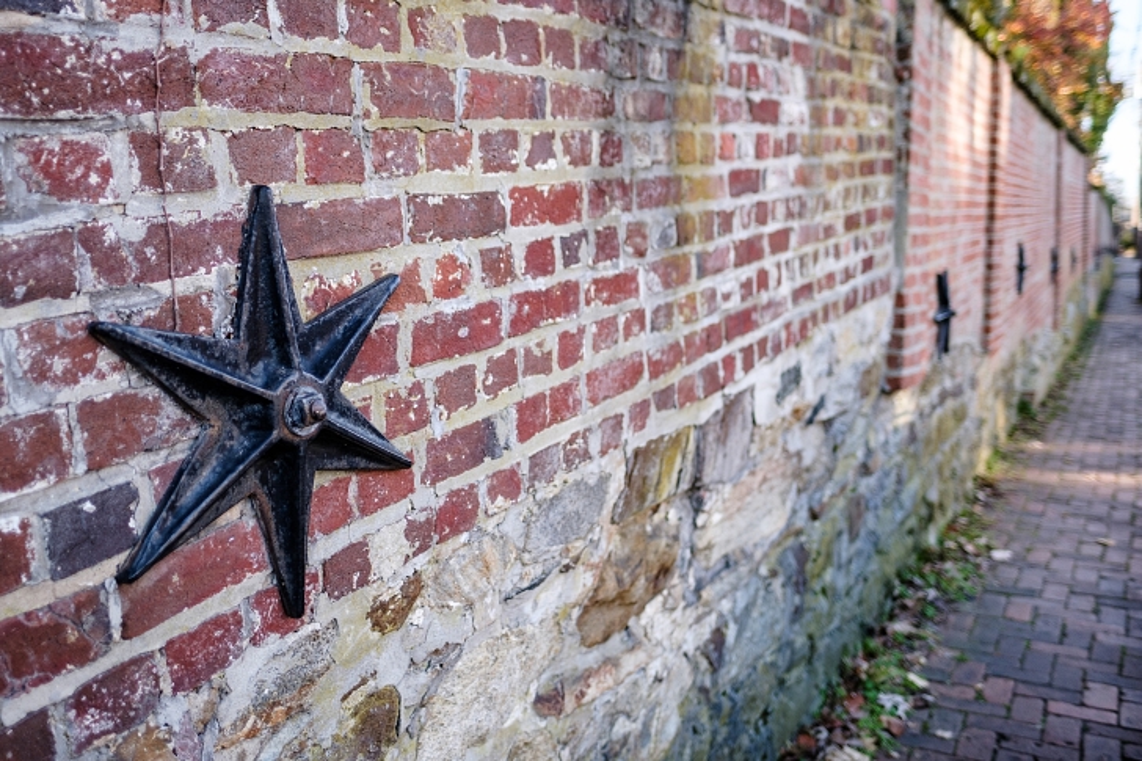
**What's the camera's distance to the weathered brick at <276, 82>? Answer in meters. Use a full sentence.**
The range from the camera to the weathered brick at <276, 82> is 1.327 m.

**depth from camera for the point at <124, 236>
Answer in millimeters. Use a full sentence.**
From the lens, the point at <124, 236> is about 1201 mm away.

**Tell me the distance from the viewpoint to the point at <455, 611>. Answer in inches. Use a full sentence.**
The distance from the camera to the point at <455, 611> is 64.7 in.

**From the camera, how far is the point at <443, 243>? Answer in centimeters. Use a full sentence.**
Relative to the camera, the point at <443, 243> sits at a depth of 154.4 cm.

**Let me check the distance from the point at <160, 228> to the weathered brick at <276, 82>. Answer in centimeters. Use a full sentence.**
The vector from the point at <160, 228> to the weathered brick at <276, 82> has a length of 20.6 cm.

